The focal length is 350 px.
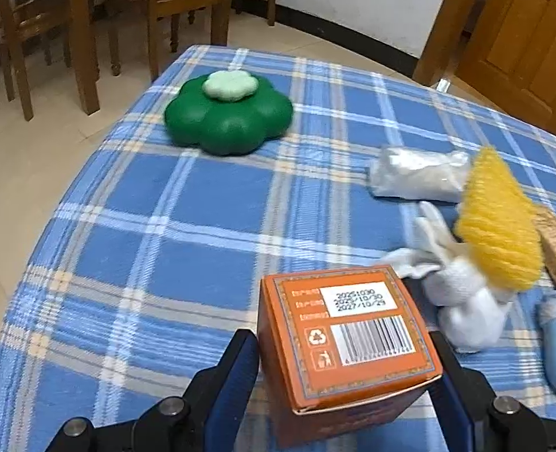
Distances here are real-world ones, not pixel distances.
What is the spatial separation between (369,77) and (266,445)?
0.356 meters

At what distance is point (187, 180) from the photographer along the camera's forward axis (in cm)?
22.0

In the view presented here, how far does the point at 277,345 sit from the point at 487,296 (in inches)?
4.39

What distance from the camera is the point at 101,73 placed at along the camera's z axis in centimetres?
144.6

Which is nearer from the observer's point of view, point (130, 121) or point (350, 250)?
point (350, 250)

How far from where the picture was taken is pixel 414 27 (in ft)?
4.972

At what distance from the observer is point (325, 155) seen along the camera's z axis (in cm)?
25.0

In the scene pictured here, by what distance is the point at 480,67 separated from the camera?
1.679 m

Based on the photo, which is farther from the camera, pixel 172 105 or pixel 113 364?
pixel 172 105

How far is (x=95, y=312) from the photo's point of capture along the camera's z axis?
157 mm

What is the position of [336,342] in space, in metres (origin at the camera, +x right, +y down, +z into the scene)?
(0.015, 0.031, 0.089)

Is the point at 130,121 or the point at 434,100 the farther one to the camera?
the point at 434,100

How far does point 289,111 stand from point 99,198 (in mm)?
146

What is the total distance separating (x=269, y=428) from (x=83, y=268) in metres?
0.126

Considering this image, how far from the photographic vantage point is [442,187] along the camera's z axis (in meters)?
0.217

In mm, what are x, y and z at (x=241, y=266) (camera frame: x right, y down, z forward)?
(-19, 21, 183)

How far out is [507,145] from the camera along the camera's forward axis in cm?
30.7

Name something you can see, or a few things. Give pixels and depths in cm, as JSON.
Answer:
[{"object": "desk", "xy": [176, 240], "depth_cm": 18.9}, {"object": "orange box", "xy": [348, 355], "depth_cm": 8.7}, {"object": "yellow sponge", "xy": [500, 226], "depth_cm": 13.5}, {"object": "white cloth", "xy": [469, 309], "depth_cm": 14.3}]
